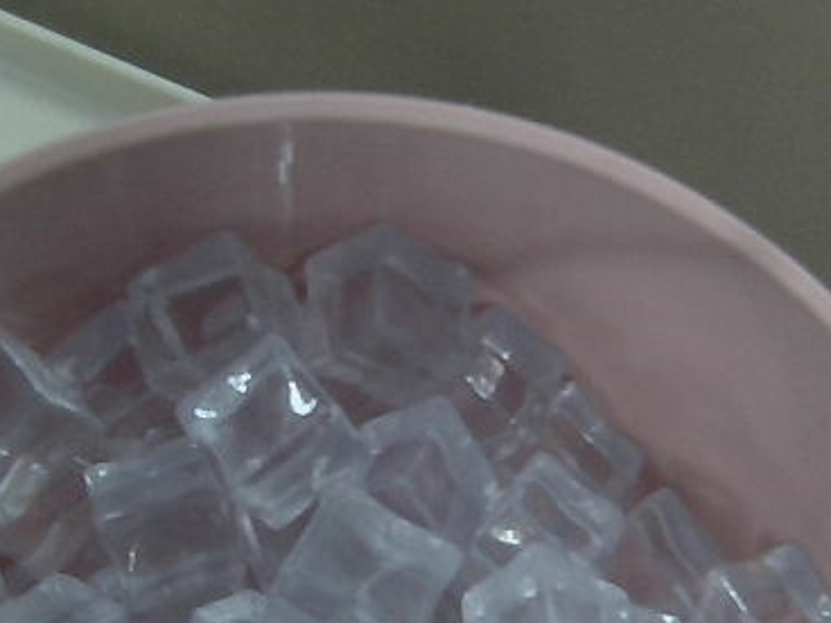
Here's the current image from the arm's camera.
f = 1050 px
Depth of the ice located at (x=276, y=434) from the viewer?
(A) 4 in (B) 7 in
B
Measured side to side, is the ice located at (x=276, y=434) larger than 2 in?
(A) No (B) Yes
A
